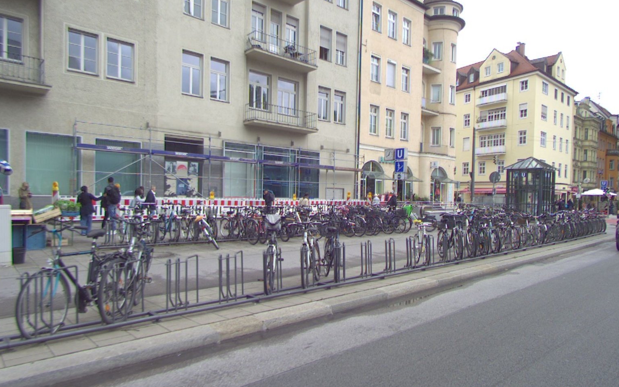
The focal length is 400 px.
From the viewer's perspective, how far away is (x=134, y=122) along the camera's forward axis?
19.0 meters

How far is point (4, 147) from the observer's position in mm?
15740

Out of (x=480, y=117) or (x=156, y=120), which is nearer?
(x=156, y=120)

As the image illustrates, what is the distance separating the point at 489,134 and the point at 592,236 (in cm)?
4535

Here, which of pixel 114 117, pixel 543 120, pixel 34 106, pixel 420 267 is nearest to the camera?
pixel 420 267

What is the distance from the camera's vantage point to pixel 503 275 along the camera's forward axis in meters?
8.24

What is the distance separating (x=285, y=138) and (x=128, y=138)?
31.2 ft

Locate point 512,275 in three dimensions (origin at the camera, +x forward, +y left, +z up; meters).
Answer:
(8.23, -4.08, -1.60)

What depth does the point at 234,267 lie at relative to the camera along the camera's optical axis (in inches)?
318

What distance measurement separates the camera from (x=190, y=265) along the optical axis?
7.99m

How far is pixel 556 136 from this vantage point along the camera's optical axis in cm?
5792

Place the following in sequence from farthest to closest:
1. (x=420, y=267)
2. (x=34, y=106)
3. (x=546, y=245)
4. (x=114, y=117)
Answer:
1. (x=114, y=117)
2. (x=34, y=106)
3. (x=546, y=245)
4. (x=420, y=267)

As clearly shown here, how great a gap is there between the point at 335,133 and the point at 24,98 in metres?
18.0

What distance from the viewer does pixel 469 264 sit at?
29.0ft

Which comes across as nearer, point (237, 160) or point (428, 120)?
point (237, 160)

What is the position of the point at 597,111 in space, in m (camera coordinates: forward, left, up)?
(78.12, -54.39, 14.82)

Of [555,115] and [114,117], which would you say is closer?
[114,117]

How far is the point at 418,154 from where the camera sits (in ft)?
115

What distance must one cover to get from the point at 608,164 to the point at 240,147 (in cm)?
8155

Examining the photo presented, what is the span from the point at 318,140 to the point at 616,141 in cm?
7993

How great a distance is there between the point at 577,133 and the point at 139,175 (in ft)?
220

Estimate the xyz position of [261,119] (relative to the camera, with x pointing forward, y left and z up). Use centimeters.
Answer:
(2430, 288, 432)

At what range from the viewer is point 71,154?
55.5ft
